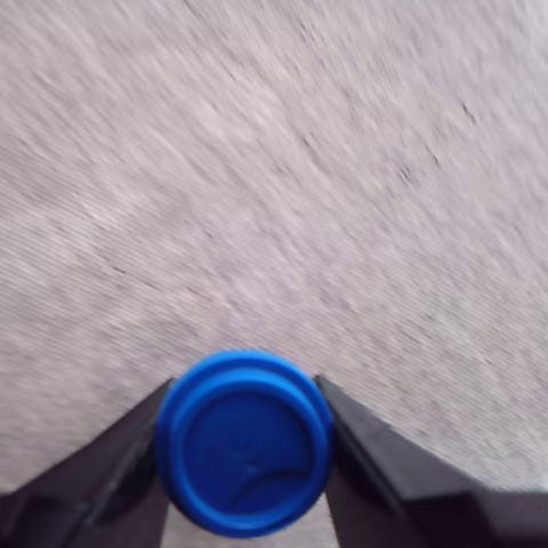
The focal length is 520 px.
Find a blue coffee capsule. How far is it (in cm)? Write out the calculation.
Position in the image: (244, 442)
Endpoints: (156, 440), (329, 448)
Apparent size = sqrt((329 - 156)^2 + (448 - 440)^2) = 173 px
Actual size ≈ 3.3 cm
Distance = focal length * actual size / apparent size = 520 * 3.3 / 173 = 9.9 cm
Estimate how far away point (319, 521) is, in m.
0.177
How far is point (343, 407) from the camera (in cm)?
10.9
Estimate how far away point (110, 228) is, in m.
0.161
